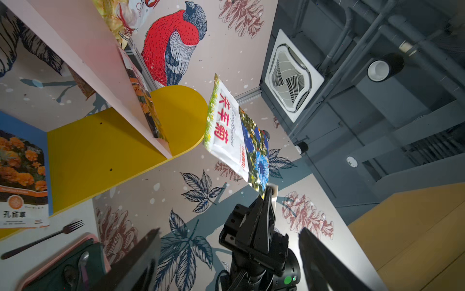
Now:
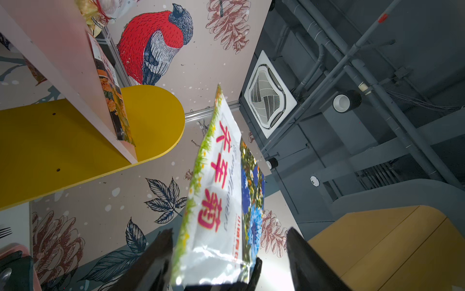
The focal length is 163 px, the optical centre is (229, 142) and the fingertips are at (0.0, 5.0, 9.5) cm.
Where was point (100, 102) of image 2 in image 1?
[136, 106]
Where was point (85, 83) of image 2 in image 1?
[123, 91]
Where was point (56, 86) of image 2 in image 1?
[103, 96]
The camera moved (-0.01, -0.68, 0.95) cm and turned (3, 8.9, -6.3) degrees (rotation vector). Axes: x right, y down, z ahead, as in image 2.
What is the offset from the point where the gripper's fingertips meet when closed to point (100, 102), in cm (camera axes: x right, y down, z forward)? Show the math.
Same point in image 1: (136, 106)
Lens distortion: small
With the camera's turn undone = (136, 106) rotated by (-3, -8.9, 6.3) degrees = (105, 99)
Shift in x = 105 - 100 = 5 px, too small to triangulate
Depth ≈ 22.8 cm
Right of the camera ≈ -18.1 cm
Down from the camera ≈ -5.2 cm
From the fingertips = (right, down, depth) - fingertips = (-18.1, -5.2, 22.8) - (0.0, 5.0, 9.5) = (-18.1, -10.2, 13.3) cm
Between the fingers? no
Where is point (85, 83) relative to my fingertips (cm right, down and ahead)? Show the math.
Same point in image 1: (123, 91)
Lens distortion: small
With the camera's turn undone = (123, 91) rotated by (-3, -8.9, 6.3) degrees = (92, 81)
Shift in x = 92 - 85 = 7 px, too small to triangulate
Depth ≈ 19.8 cm
Right of the camera ≈ -17.5 cm
Down from the camera ≈ -6.7 cm
From the fingertips = (right, down, depth) - fingertips = (-17.5, -6.7, 19.8) - (0.0, 5.0, 9.5) = (-17.5, -11.7, 10.3) cm
Between the fingers? no
